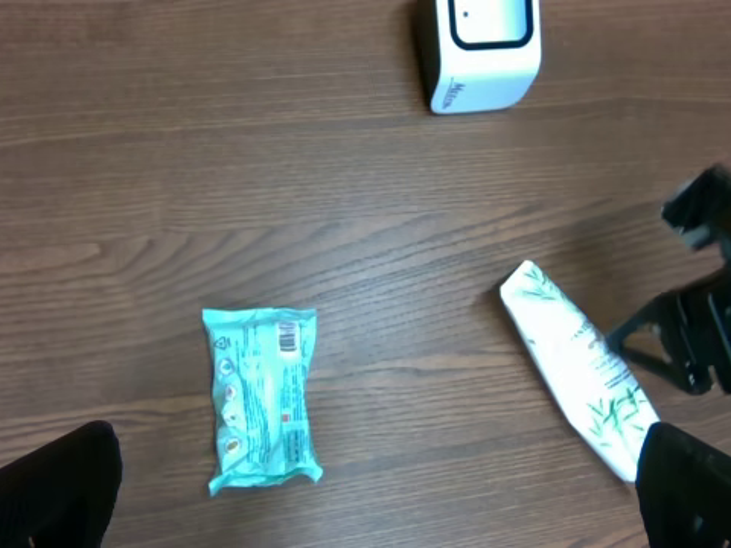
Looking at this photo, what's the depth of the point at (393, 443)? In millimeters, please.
387
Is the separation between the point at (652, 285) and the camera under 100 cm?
yes
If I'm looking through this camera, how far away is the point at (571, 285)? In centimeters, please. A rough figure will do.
44
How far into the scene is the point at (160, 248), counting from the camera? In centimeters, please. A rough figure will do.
39
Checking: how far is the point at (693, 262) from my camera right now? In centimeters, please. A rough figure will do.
46
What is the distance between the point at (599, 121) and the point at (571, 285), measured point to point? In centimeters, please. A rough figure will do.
17
